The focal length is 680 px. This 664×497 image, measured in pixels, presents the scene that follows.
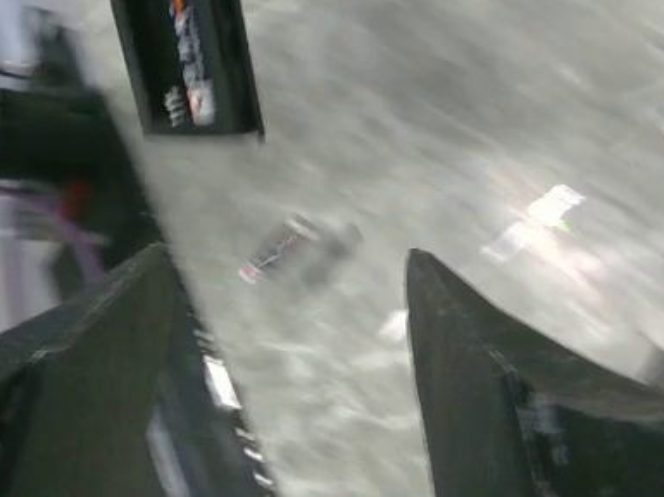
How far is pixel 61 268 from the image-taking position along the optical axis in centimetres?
49.4

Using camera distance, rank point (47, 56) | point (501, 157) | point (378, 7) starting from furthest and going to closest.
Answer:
point (47, 56), point (378, 7), point (501, 157)

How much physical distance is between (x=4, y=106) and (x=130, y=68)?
296 mm

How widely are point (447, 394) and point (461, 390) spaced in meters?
0.011

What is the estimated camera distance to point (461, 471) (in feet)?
0.328

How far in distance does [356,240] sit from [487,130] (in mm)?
84

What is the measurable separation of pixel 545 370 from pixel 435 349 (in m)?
0.034

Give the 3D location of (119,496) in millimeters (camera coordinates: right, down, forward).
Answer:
(-35, 41, 116)

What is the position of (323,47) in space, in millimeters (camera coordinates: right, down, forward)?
(-4, -105, 348)

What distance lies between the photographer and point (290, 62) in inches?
14.26

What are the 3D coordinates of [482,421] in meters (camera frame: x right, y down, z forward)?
(0.018, 0.021, 0.087)

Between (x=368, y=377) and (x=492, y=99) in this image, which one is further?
(x=368, y=377)

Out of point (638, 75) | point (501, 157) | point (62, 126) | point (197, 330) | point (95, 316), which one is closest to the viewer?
point (95, 316)

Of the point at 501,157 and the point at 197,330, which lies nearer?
the point at 501,157

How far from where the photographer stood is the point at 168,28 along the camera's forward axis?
0.547ft

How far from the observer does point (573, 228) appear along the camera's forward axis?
268 mm

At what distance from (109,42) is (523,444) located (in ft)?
1.547

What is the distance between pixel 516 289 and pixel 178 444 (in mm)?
231

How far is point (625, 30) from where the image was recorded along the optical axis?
25.5 centimetres

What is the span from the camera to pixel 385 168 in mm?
323

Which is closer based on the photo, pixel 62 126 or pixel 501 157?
pixel 501 157

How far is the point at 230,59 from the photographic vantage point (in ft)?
0.545

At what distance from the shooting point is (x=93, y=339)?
0.330ft
